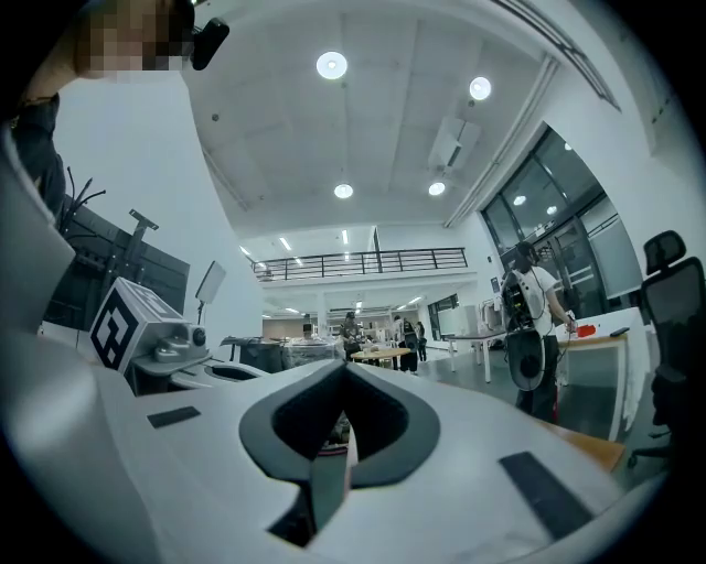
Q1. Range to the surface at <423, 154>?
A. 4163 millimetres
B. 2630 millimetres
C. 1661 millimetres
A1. A

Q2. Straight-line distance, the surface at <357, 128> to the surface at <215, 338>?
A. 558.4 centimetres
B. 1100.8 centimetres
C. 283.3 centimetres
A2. A

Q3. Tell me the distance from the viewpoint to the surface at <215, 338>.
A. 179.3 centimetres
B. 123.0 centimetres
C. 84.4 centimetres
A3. A

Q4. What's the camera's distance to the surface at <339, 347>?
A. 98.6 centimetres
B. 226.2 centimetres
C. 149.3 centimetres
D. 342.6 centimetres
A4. C

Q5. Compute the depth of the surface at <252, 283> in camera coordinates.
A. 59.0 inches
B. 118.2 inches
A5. B

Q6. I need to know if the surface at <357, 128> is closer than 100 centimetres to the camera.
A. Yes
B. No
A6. B

